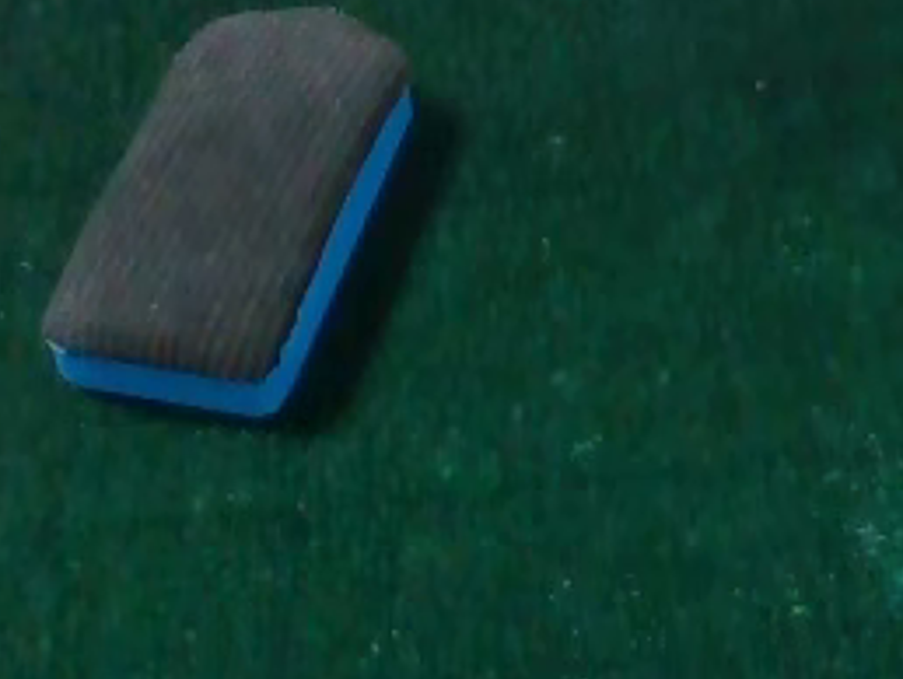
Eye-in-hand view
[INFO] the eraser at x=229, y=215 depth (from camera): 48.4 cm.
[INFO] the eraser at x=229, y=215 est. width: 5.8 cm.
